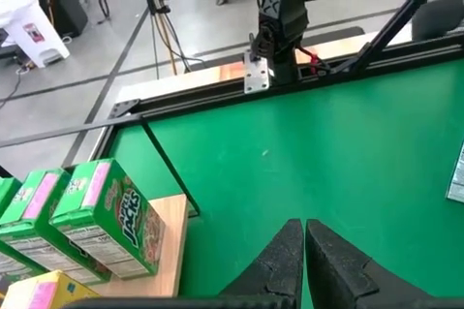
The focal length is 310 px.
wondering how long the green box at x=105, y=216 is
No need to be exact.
Somewhere around 12cm.

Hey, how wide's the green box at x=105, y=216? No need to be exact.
Close to 8cm.

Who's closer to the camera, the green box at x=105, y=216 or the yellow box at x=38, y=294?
The yellow box.

